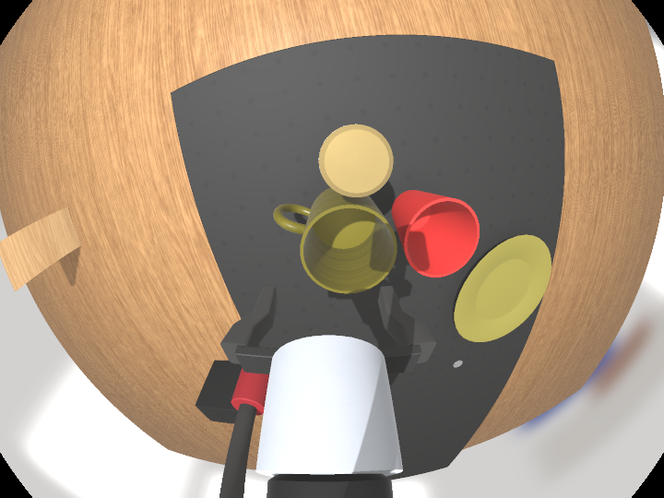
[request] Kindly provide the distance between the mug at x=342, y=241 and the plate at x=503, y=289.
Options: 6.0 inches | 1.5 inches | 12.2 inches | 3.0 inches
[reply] 12.2 inches
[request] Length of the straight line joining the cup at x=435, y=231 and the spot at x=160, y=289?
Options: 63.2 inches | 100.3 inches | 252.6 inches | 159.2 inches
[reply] 63.2 inches
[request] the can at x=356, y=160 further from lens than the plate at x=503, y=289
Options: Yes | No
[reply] No
